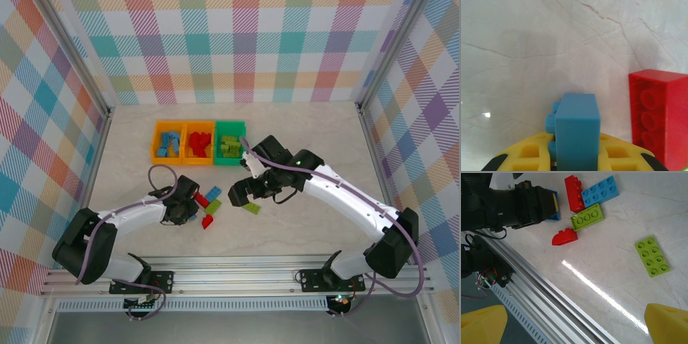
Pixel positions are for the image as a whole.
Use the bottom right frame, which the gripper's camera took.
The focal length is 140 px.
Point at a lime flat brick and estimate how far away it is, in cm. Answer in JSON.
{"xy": [652, 256], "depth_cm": 23.1}
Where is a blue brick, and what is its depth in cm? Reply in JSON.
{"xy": [600, 191], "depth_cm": 25.3}
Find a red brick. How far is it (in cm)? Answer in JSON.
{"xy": [574, 189], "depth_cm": 26.3}
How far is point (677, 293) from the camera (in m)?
0.23
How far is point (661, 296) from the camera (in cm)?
23.8
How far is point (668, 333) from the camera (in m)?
0.07
